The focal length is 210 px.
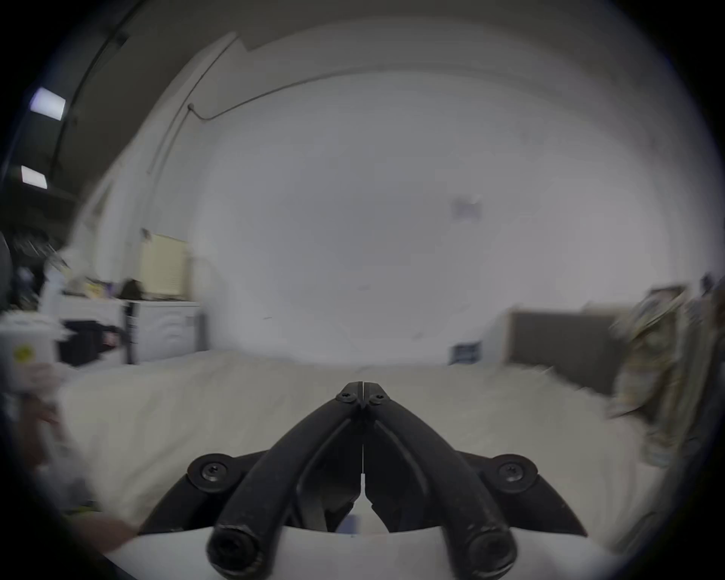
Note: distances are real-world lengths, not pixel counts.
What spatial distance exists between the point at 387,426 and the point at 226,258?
5.827 feet

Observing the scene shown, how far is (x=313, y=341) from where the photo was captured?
1.29m

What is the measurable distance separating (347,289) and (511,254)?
111.8cm

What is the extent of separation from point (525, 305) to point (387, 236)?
1.03m

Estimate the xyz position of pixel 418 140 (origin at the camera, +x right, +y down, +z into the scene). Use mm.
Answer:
(431, -1139, 1340)

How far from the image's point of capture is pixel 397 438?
0.209 ft

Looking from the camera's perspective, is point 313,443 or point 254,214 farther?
point 254,214

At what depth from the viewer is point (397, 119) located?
1.38 meters

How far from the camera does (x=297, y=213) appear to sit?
1.40 m

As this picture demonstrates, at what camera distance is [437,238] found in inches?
49.98

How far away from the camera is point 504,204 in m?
1.23

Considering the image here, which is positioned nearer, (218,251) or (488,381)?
(488,381)

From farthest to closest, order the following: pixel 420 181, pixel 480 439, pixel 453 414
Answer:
pixel 420 181
pixel 453 414
pixel 480 439

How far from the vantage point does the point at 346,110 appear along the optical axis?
1.45 m

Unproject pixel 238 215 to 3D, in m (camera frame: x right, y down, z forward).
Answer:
(-0.996, -0.605, 1.481)

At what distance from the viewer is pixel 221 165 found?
1595 millimetres

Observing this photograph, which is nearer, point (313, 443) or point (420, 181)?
point (313, 443)

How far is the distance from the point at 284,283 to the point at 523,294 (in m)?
1.60

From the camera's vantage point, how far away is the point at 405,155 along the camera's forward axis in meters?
1.34

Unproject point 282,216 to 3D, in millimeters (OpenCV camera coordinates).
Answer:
(-573, -531, 1418)

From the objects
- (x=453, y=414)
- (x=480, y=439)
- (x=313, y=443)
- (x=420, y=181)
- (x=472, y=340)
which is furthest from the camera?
(x=420, y=181)

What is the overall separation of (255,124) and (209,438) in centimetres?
254.1

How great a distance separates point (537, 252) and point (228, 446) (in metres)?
1.88
